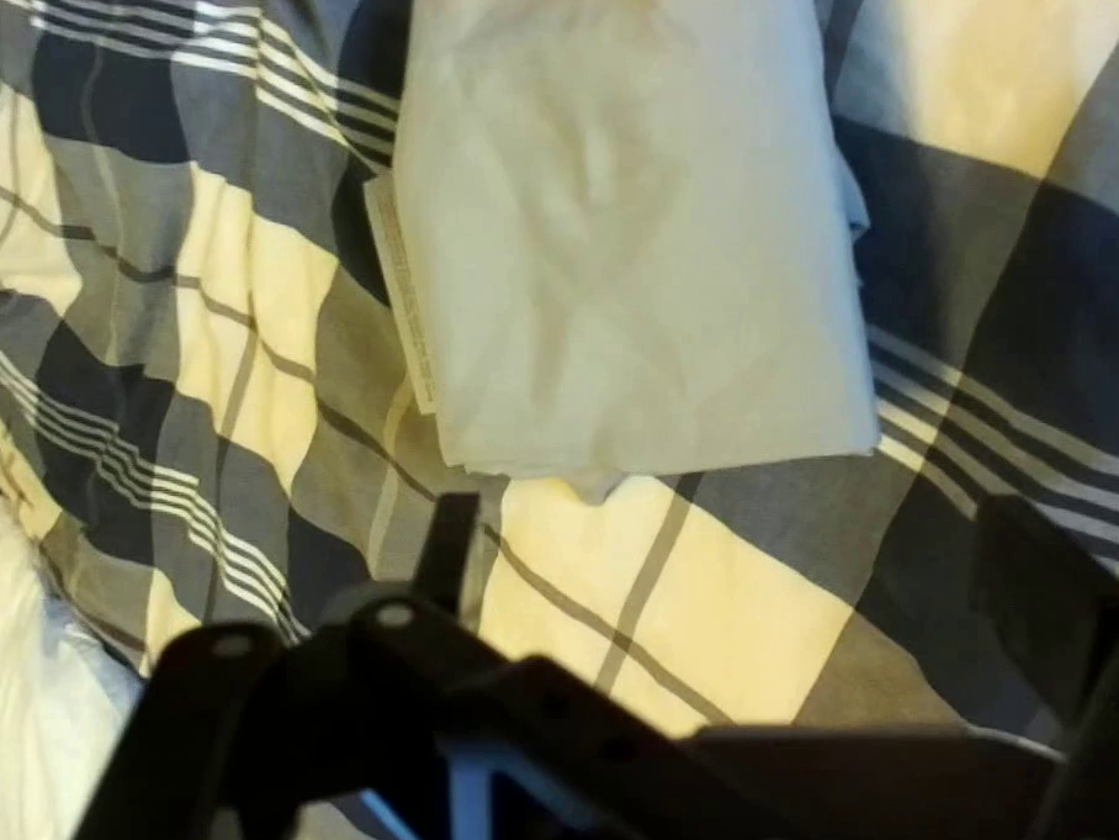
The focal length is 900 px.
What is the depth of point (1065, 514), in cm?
27.1
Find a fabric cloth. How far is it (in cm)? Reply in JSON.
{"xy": [1088, 159], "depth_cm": 24.8}
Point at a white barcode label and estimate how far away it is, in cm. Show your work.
Location: (376, 190)
Edge pixels: (375, 179), (427, 414)
Span in the image = sqrt((427 - 375)^2 + (414 - 179)^2) = 241 px
True span ≈ 10.3 cm
Distance = focal length * true span / span in the image = 900 * 10.3 / 241 = 38.5 cm
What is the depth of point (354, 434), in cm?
48.8
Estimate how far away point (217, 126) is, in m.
0.517
